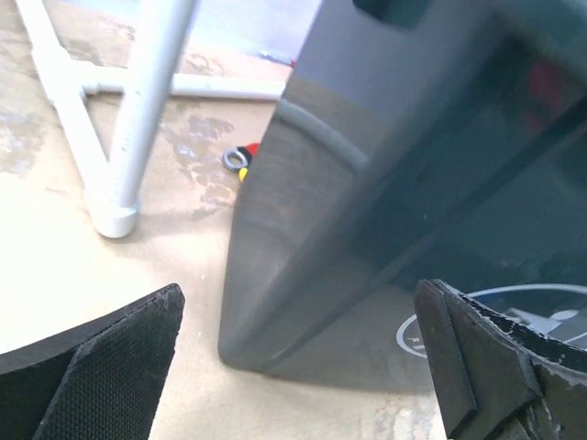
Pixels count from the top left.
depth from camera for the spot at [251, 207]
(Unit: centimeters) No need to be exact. 37 cm
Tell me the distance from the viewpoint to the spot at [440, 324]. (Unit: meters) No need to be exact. 0.12 m
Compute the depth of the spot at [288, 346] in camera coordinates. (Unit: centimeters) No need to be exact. 30 cm
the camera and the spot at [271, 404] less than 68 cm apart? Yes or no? Yes
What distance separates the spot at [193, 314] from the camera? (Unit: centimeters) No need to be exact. 37 cm
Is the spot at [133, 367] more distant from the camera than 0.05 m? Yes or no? Yes
